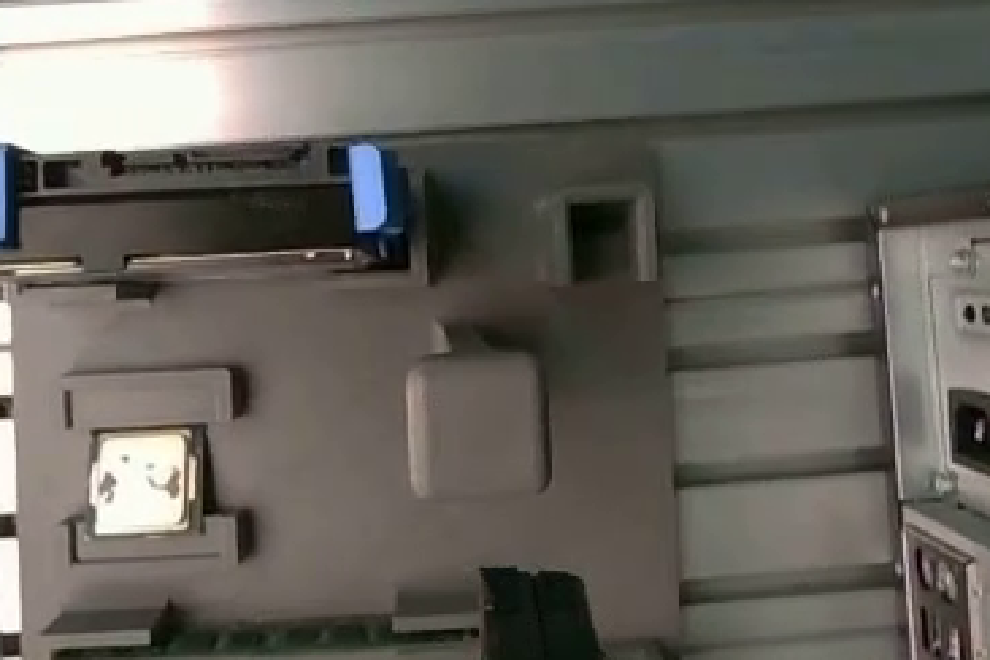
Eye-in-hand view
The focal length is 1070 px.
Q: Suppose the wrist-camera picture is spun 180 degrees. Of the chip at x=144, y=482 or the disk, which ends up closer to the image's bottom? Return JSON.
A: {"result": "the disk"}
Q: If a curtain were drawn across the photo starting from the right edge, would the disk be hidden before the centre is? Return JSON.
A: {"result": "no"}
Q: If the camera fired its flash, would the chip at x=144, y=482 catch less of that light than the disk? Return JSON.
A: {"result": "yes"}
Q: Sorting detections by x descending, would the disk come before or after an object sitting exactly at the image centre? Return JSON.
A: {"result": "after"}
